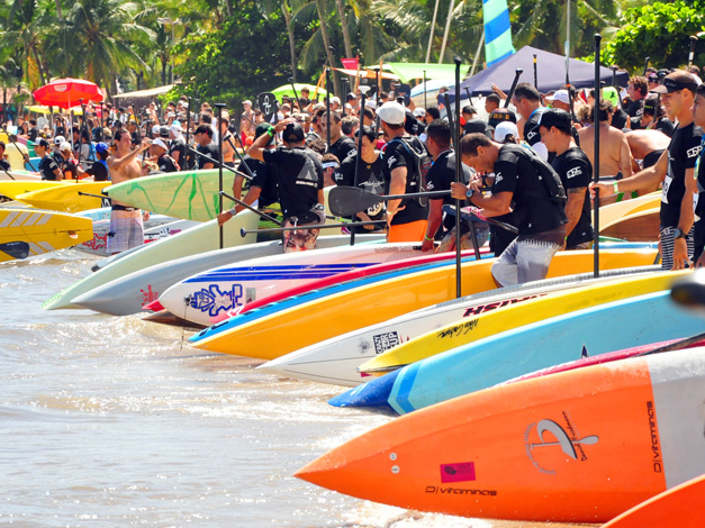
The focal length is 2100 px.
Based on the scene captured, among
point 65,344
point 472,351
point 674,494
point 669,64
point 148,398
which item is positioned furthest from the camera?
point 669,64

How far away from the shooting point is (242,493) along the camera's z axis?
10.8m

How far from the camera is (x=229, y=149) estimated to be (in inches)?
1221

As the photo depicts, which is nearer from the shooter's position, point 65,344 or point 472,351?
point 472,351

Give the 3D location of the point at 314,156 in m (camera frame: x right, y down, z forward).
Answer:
(-0.38, -1.06, 20.80)

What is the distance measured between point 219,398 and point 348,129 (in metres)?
10.3

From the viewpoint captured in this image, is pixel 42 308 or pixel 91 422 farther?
pixel 42 308

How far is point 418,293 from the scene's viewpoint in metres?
16.9

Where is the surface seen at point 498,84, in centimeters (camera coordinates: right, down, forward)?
(222, -273, 3200)

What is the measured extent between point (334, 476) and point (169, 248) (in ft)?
53.1

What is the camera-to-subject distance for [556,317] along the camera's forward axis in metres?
12.5

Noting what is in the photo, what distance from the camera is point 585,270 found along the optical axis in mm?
15983

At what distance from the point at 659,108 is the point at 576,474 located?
48.4 feet

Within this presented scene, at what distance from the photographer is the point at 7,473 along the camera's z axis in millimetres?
11717

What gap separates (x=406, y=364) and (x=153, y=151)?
23111mm

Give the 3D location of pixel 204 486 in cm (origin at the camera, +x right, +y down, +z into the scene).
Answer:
(-78, 117, 1103)

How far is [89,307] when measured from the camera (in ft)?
77.1

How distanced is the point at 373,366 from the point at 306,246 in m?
7.70

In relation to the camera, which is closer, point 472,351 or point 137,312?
point 472,351

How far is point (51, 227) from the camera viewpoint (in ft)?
111

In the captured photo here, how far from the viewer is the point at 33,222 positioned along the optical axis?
34342 mm

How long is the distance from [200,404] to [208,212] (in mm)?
13573

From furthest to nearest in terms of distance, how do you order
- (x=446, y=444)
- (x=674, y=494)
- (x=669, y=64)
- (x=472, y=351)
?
(x=669, y=64) > (x=472, y=351) > (x=446, y=444) > (x=674, y=494)
